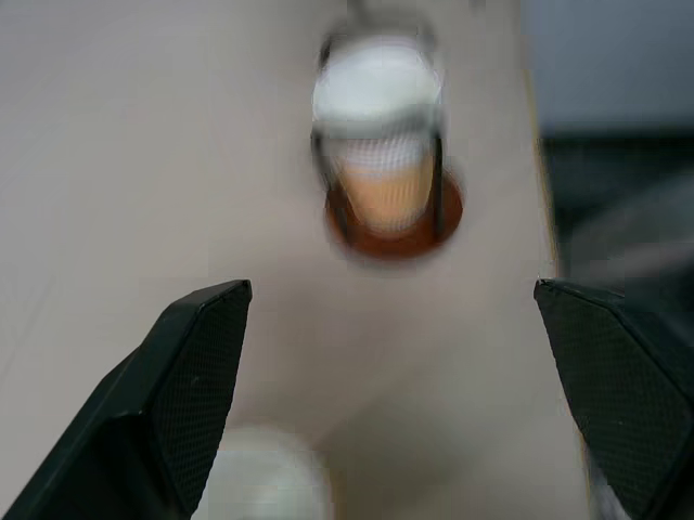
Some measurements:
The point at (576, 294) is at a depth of 3.4 inches.
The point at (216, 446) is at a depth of 3.2 inches.
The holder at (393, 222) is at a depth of 11.8 inches.
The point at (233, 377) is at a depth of 3.6 inches.
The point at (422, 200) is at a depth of 11.4 inches.
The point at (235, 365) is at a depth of 3.7 inches.
